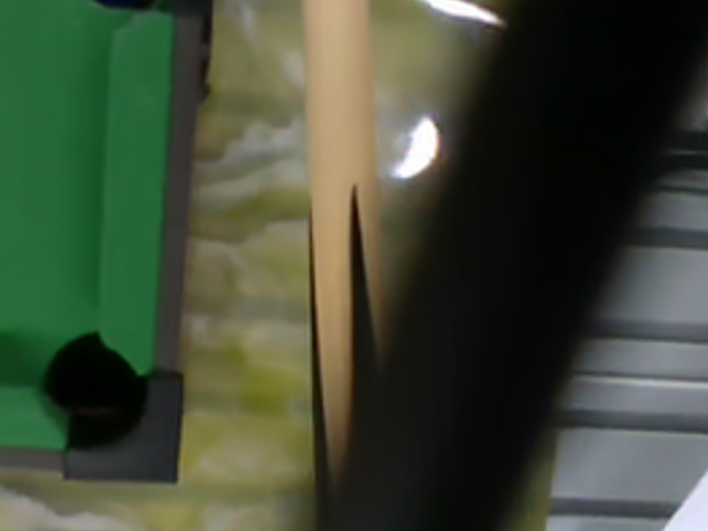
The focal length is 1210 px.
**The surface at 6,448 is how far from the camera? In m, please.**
About 0.41 metres from the camera.

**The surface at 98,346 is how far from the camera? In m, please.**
About 0.43 metres from the camera.

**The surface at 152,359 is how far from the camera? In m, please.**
About 0.41 metres from the camera.

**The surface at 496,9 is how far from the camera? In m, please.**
About 0.47 metres from the camera.

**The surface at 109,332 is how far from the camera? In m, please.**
About 0.41 metres from the camera.

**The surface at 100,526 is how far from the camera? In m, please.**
About 0.50 metres from the camera.

